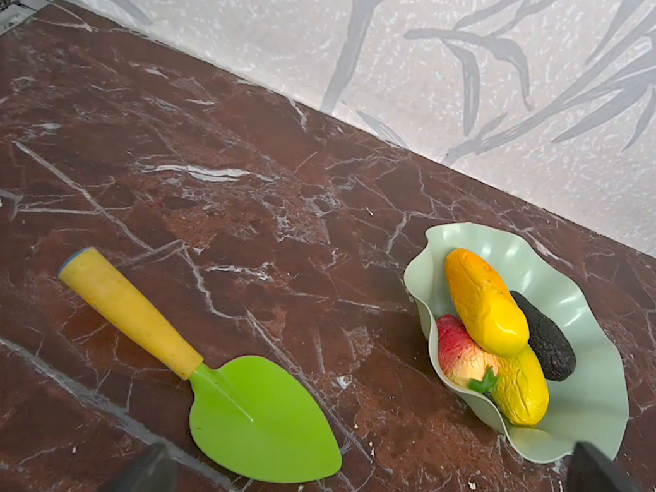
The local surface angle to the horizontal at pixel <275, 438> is 13°.
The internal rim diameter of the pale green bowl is 0.204 m.
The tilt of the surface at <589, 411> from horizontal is 54°.
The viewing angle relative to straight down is 46°.
